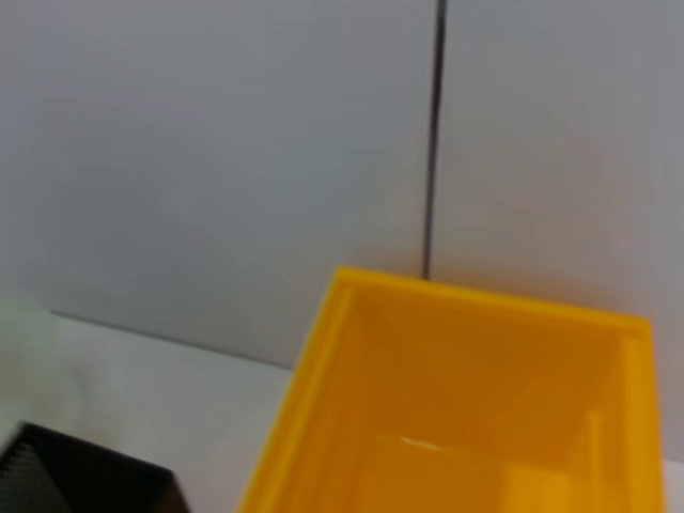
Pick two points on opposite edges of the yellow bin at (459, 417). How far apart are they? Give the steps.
Actual span ~ 15.0 cm
Opposite edges: (288, 390), (655, 390)
Span in pixels = 655 - 288 = 367 px
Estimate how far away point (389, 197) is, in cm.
29.6
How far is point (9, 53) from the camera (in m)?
0.311
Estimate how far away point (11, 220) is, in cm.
40.0
